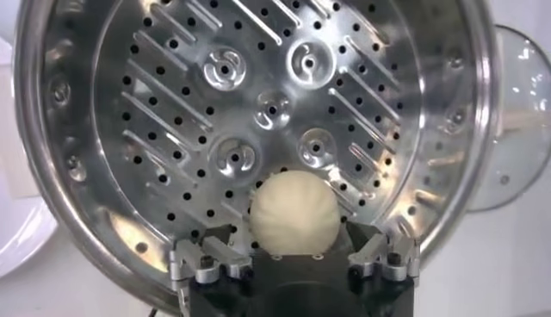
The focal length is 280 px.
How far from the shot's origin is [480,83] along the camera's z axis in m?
0.195

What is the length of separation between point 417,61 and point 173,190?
0.237 meters

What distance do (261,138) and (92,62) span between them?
0.448ft

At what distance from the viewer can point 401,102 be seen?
0.834 feet

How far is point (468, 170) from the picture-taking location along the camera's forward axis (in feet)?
0.675

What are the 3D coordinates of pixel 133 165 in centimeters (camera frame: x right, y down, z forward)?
(-11.6, 0.2, 22.8)

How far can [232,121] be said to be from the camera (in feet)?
0.776

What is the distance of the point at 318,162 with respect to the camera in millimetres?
249

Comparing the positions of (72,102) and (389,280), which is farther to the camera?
(72,102)

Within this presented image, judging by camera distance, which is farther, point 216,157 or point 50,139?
point 216,157

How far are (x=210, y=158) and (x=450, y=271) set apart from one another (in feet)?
1.476

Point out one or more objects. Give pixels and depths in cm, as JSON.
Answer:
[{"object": "bun", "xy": [293, 211], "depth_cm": 21.1}]

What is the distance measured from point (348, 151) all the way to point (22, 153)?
232 mm

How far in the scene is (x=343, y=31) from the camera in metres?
0.241

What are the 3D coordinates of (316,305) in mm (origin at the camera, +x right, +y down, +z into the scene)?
(17, 63, 125)

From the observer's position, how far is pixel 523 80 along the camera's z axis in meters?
0.438

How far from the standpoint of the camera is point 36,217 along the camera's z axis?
34.2 centimetres

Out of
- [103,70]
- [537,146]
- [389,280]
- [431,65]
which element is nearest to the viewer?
[389,280]
